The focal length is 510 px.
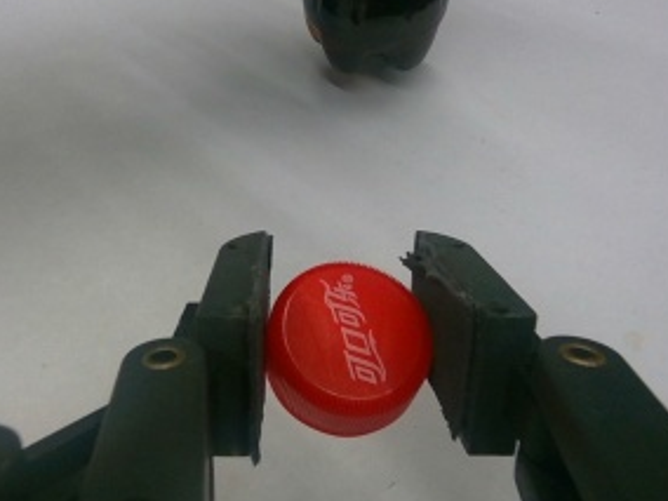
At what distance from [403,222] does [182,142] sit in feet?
0.347

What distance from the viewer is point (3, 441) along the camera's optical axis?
0.180ft

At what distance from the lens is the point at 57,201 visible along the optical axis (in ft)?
0.688

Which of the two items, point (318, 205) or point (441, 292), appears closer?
point (441, 292)

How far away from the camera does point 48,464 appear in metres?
0.059

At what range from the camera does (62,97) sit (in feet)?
0.806

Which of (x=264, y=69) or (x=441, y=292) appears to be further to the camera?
(x=264, y=69)

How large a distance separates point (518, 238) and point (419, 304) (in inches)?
4.57

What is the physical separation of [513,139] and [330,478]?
155mm

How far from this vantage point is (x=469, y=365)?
78 millimetres

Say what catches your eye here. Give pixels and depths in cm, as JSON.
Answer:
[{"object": "red screw cap", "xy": [346, 346], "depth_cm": 8.4}]

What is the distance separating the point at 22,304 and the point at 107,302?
0.033 m

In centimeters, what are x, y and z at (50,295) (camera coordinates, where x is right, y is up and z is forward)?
(-10.7, -1.7, 18.5)

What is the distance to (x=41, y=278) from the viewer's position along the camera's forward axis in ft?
0.619

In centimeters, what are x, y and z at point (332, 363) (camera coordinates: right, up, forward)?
(0.0, -1.8, 8.2)

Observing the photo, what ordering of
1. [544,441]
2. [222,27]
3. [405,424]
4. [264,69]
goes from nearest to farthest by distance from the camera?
[544,441], [405,424], [264,69], [222,27]

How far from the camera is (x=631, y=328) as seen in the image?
6.93 inches

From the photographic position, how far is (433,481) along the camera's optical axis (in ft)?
0.496
